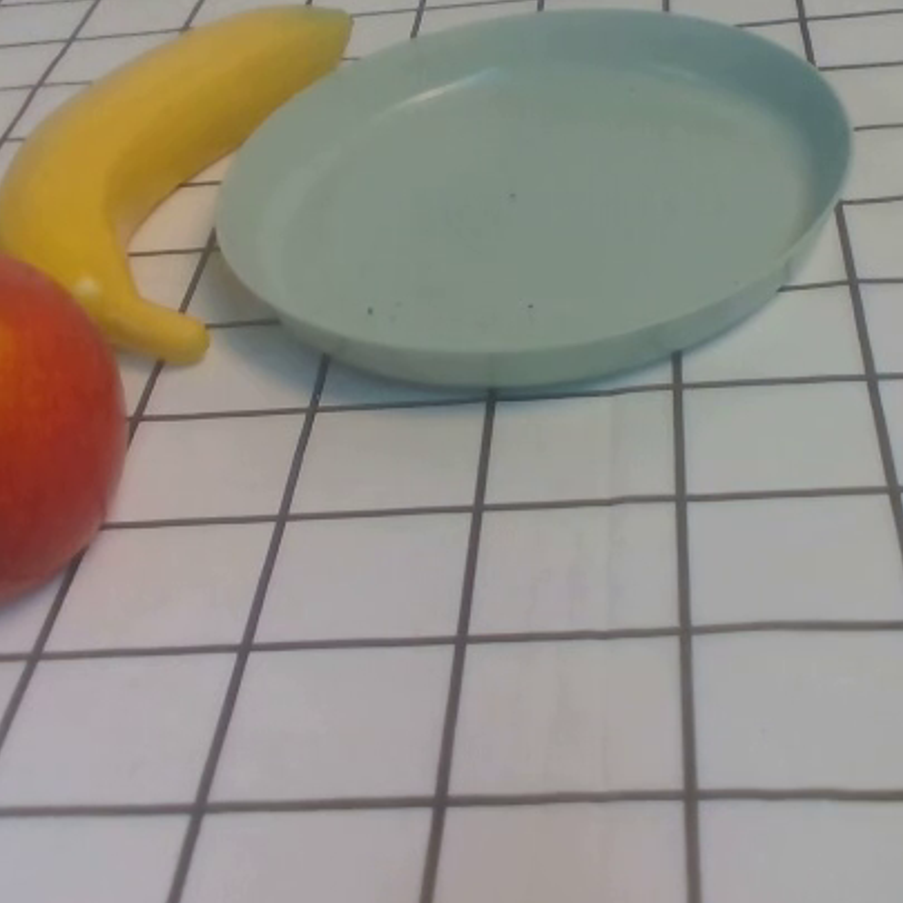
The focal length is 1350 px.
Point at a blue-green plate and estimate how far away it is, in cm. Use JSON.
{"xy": [556, 195], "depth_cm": 40.9}
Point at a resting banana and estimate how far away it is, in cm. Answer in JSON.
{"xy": [168, 114], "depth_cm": 42.7}
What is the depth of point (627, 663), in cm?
28.0
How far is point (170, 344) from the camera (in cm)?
36.8
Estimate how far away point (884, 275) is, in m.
0.37
